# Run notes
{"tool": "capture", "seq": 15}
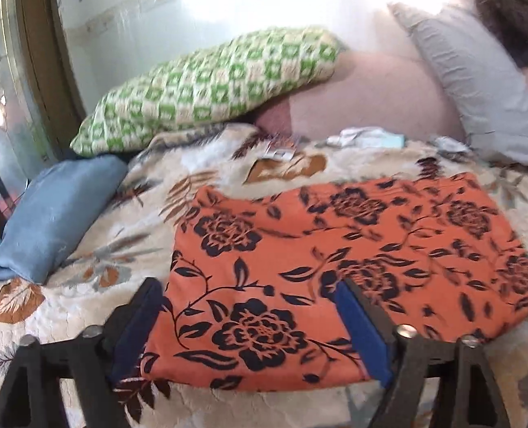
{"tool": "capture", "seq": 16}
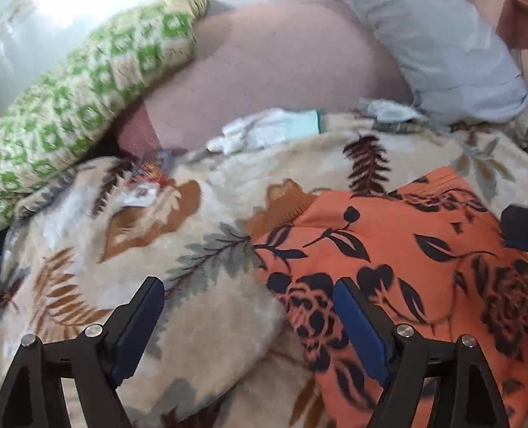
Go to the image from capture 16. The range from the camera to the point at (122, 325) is seven centimetres.
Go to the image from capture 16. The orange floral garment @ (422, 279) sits fourteen centimetres from the camera.
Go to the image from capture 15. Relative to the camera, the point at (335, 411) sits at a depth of fifteen centimetres.
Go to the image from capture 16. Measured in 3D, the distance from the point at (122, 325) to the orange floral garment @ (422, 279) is seventeen centimetres.
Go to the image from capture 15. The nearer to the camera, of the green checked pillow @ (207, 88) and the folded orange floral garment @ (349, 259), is the folded orange floral garment.
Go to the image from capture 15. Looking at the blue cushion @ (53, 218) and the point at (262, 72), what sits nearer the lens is the blue cushion @ (53, 218).
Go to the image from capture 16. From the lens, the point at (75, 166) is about thirty-three centimetres away.
